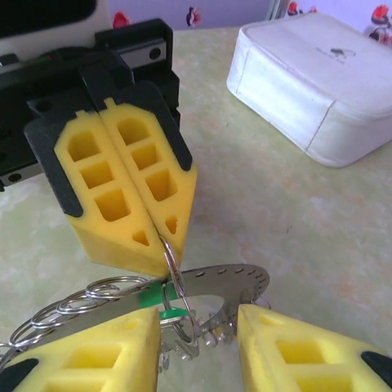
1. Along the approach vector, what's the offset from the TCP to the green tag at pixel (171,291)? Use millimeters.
Measured along the approach axis, the fingertips are short of the green tag at pixel (171,291) by 19 mm.
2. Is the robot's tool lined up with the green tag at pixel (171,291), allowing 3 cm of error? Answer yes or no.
yes
